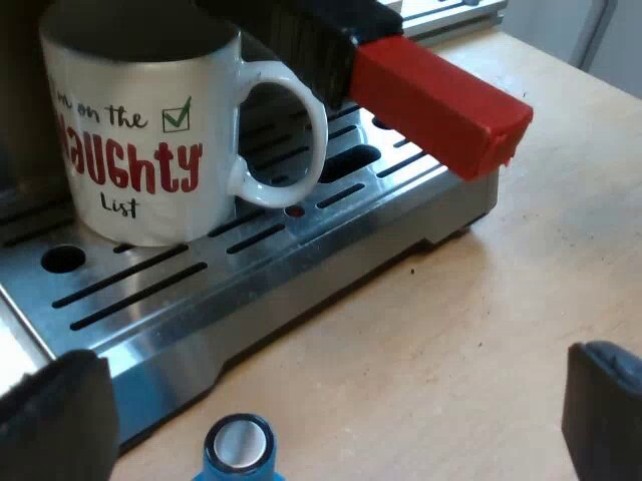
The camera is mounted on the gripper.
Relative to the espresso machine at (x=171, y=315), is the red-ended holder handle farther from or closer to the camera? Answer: Closer
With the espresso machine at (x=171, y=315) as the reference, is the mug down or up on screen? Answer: Up
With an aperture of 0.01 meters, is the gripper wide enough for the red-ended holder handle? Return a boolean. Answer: False
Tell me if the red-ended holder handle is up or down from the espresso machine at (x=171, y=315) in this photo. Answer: Up
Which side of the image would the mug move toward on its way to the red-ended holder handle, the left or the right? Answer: Right
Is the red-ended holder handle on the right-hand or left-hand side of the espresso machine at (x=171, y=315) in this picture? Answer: Right
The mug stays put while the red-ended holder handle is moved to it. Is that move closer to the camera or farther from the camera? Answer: Farther
